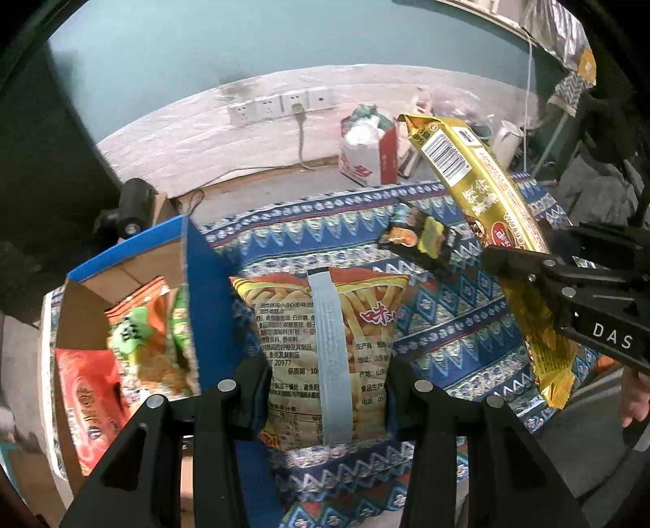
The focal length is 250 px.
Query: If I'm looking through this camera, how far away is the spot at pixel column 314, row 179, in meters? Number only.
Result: 0.898
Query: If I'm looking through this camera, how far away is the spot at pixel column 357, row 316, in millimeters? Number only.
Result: 90
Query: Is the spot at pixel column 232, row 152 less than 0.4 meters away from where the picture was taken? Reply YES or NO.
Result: NO.
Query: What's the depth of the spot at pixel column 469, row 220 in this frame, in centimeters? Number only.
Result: 13.8
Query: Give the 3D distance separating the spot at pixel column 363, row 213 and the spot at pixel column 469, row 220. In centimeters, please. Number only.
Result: 20.6
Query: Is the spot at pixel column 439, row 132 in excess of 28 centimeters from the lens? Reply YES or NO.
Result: NO.
